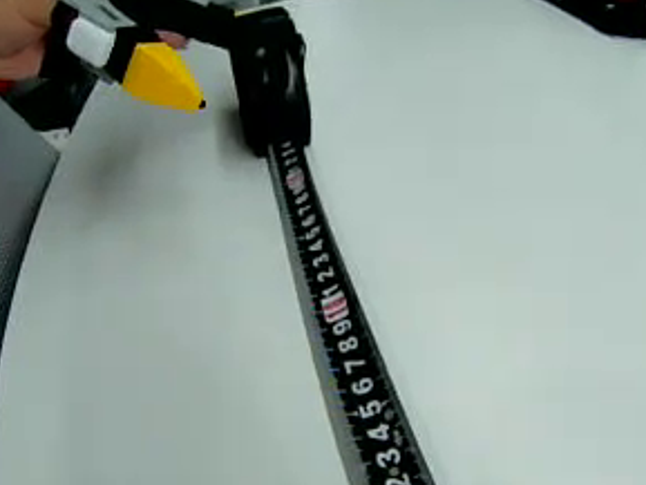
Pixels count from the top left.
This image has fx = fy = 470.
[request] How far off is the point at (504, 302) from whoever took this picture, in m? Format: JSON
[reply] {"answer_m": 0.196}
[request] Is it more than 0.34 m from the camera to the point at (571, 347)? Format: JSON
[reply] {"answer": false}
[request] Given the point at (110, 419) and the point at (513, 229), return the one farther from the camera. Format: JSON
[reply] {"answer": "point at (513, 229)"}
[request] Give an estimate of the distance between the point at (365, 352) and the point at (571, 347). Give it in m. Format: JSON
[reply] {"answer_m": 0.087}
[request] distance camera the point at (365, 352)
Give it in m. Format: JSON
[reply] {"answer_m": 0.180}
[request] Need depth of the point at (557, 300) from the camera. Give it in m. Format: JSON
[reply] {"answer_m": 0.191}
